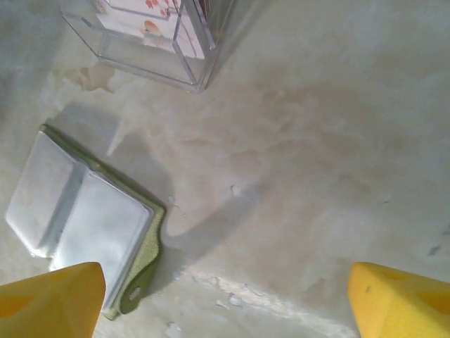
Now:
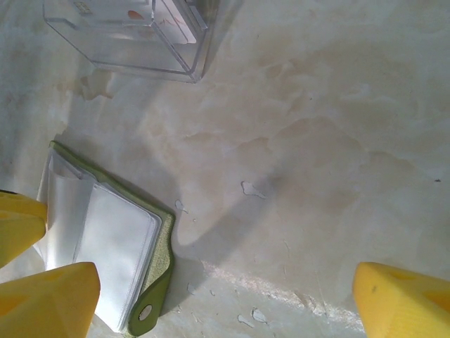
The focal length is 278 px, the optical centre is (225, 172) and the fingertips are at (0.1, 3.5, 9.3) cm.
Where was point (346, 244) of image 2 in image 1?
[313, 245]
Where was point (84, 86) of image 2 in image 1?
[84, 77]
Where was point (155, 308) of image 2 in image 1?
[142, 290]
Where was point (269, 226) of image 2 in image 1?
[251, 226]
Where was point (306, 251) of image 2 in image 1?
[280, 248]
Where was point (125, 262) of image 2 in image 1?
[113, 247]
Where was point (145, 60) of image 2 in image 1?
[153, 65]
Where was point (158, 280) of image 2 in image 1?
[147, 266]
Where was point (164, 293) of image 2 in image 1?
[150, 278]
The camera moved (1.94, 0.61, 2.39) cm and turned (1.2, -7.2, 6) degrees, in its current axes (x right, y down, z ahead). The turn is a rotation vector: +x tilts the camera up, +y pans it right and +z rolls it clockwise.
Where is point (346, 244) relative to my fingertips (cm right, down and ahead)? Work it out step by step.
Match in image 1: (313, 245)
Lens distortion: small
Without the rotation = (313, 245) rotated by (-1.2, 7.2, -6) degrees = (362, 243)
Disparity in x = 362 - 346 = 16 px
Pixels from centre = 362 - 225 = 137 px
Depth = (focal length · move right - pixels from centre · move ahead) / disparity = (278 · 1.94 - 137 · 2.39) / 16 = (539.32 - 327.43) / 16 = 211.89 / 16 = 13.2 cm
Right of the camera = (x - centre x) · depth / focal length = (346 - 225) · 13.2 / 278 = 5.7 cm
Down from the camera = (y - centre y) · depth / focal length = (244 - 172) · 13.2 / 278 = 3.4 cm
Offset = (right, down, depth) - fingertips = (5.7, 3.4, 13.2) - (0.1, 3.5, 9.3) = (5.6, -0.1, 3.9) cm
Between the fingers? no
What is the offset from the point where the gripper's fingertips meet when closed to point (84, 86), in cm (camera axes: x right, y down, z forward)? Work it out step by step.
Match in image 1: (84, 77)
Lens distortion: small
Without the rotation = (84, 77) rotated by (-1.2, 7.2, -6) degrees = (118, 101)
Disparity in x = 118 - 84 = 34 px
Pixels from centre = 118 - 225 = -107 px
Depth = (focal length · move right - pixels from centre · move ahead) / disparity = (278 · 1.94 - (-107) · 2.39) / 34 = (539.32 - (-255.73)) / 34 = 795.05 / 34 = 23.4 cm
Right of the camera = (x - centre x) · depth / focal length = (84 - 225) · 23.4 / 278 = -11.9 cm
Down from the camera = (y - centre y) · depth / focal length = (86 - 172) · 23.4 / 278 = -7.2 cm
Offset = (right, down, depth) - fingertips = (-11.9, -7.2, 23.4) - (0.1, 3.5, 9.3) = (-12.0, -10.7, 14.1) cm
Between the fingers? no
